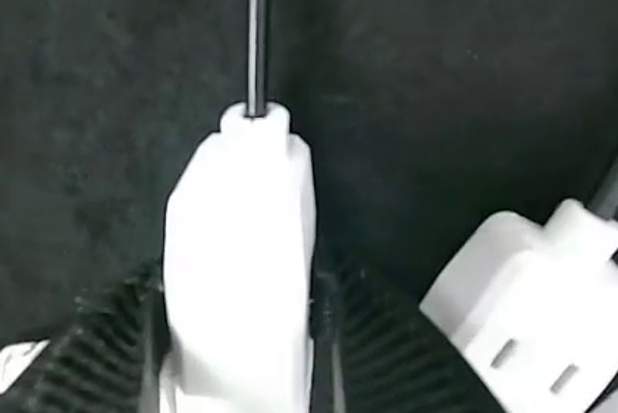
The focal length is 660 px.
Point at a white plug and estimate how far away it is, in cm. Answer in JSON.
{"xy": [533, 302], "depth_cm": 11.1}
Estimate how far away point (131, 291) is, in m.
0.11
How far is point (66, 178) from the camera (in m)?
0.12
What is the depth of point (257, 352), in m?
0.11
